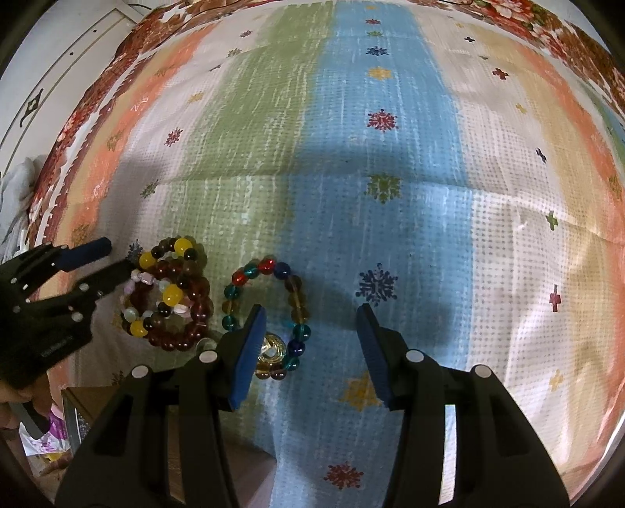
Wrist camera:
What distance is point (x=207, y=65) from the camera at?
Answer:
Roughly 22.2cm.
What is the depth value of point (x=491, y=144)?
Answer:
Estimated at 13.0cm.
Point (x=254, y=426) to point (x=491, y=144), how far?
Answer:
I'd say 25.3cm.
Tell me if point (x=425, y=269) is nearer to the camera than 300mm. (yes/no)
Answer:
yes
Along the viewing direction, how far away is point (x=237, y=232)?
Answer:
Approximately 14.7cm.
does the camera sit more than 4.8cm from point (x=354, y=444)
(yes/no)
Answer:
yes
